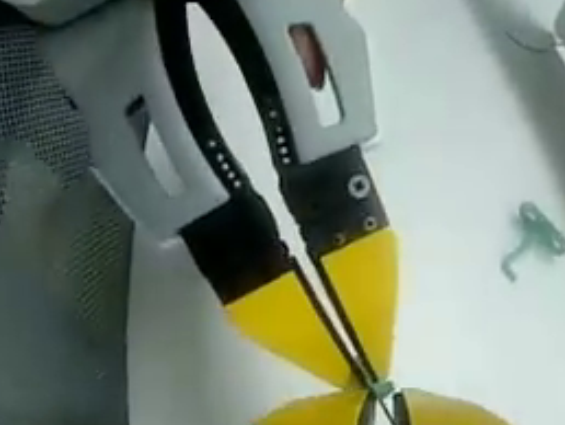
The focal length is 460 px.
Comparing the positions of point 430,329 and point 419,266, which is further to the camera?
point 419,266

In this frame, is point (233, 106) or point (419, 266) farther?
point (233, 106)

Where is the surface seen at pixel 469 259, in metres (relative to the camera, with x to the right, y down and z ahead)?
(0.114, 0.030, 0.267)

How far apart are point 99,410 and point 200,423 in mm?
54

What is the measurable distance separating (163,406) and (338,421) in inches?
6.22

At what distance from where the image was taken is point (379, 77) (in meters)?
0.351

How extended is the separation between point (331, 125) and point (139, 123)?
1.88 inches

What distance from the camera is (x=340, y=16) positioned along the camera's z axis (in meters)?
0.107

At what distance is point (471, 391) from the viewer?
0.223m

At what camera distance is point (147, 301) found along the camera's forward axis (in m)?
0.247

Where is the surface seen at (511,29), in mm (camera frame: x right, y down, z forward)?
(229, -187, 405)

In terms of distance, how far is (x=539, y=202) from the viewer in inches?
11.45

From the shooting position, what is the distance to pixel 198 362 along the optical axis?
0.231 meters

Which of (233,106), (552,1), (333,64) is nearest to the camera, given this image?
(333,64)

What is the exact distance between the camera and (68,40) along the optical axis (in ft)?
0.332

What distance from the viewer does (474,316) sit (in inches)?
9.70

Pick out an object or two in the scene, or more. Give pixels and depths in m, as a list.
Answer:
- spare green hook (531, 242): 0.271 m

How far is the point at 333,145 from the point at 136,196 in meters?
0.050
